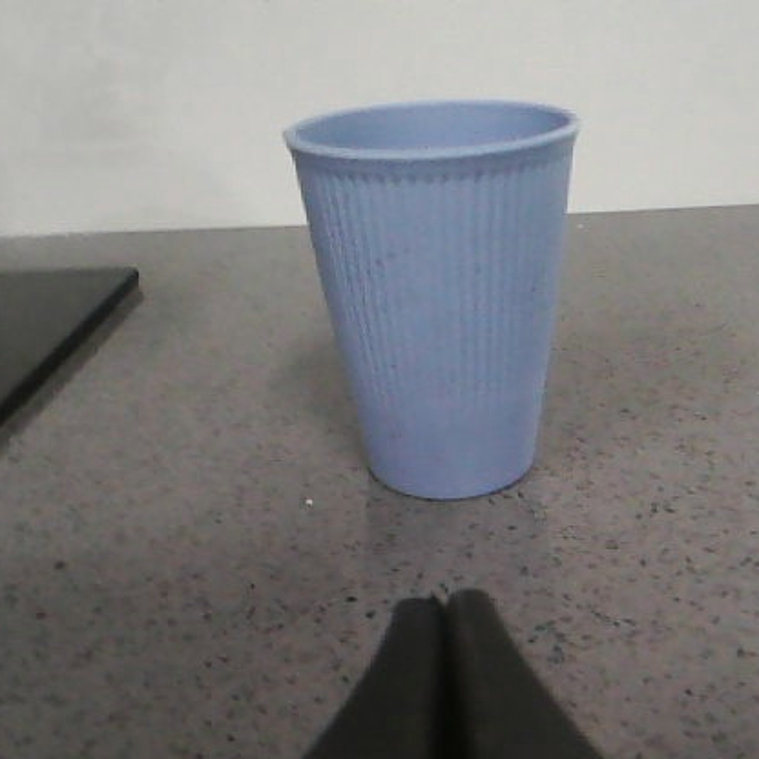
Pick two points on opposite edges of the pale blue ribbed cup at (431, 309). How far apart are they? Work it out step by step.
Real span: about 12.4 cm
Edge pixels: (431, 103), (431, 497)
Span in pixels = 497 - 103 = 394 px
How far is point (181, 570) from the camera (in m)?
0.25
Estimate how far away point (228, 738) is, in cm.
19.5
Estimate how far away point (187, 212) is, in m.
0.57
